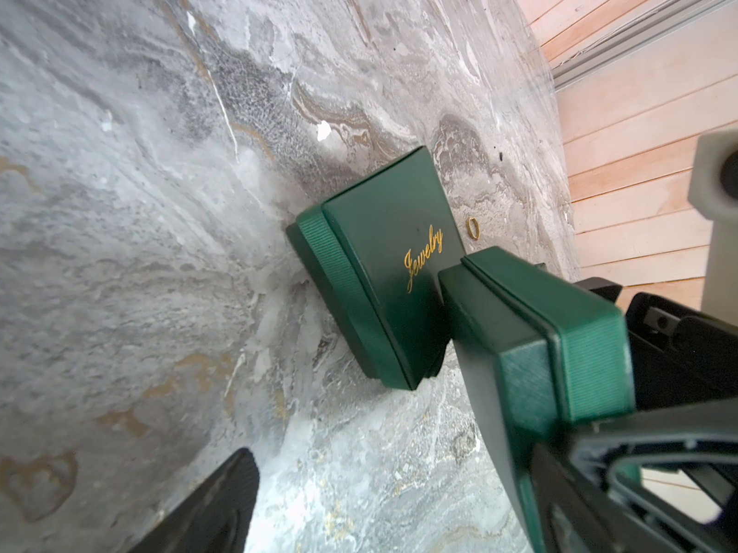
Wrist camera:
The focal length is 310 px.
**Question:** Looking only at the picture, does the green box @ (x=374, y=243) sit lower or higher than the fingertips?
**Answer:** In the picture, the green box @ (x=374, y=243) appears higher than the fingertips.

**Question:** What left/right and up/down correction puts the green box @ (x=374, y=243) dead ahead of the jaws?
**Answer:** Roughly 0.7 centimeters left and 4.5 centimeters up.

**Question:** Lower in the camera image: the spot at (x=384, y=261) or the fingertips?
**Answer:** In the camera image, the fingertips appear lower than the spot at (x=384, y=261).

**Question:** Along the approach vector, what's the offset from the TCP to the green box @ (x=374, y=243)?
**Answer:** 5.7 centimeters forward.

